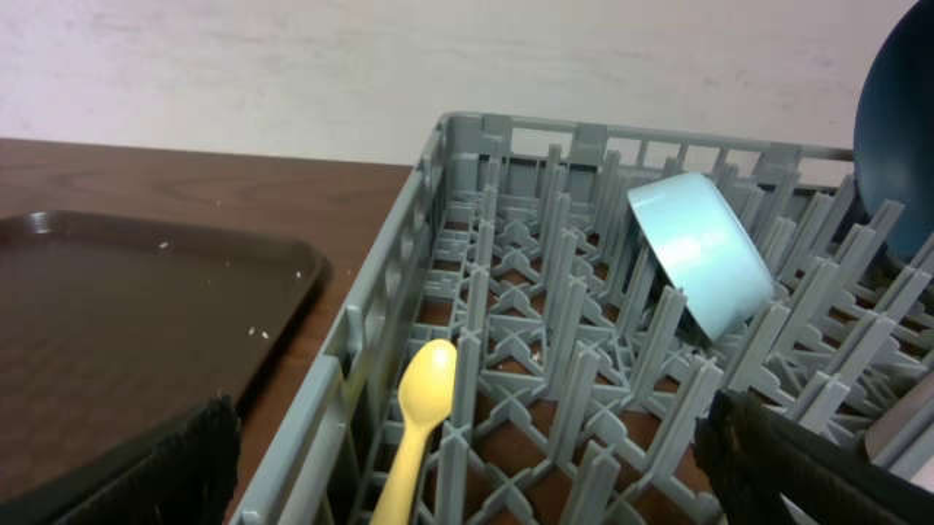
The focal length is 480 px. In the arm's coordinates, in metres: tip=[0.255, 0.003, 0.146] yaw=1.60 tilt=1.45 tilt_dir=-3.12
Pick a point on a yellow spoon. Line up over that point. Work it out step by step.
Yellow spoon: at (426, 387)
Spot straight below the gripper: below the image
Error right in the image ≈ -0.016 m
Error up in the image ≈ 0.119 m
Image right, in the arm's axes = (cos(yaw), sin(yaw)) = (cos(1.60), sin(1.60)) = (-0.029, 1.000)
Image up, in the arm's axes = (-sin(yaw), cos(yaw)) = (-1.000, -0.029)
Move = error right × image right + error up × image up = -0.016 × (-0.029, 1.000) + 0.119 × (-1.000, -0.029) = (-0.119, -0.019) m
Goal = tip + move = (0.255, 0.003) + (-0.119, -0.019) = (0.136, -0.016) m
Distance to move = √((-0.119)² + (-0.019)²) = 0.121 m
Lined up already (within 0.02 m)? 0.121 ≥ 0.02, so no
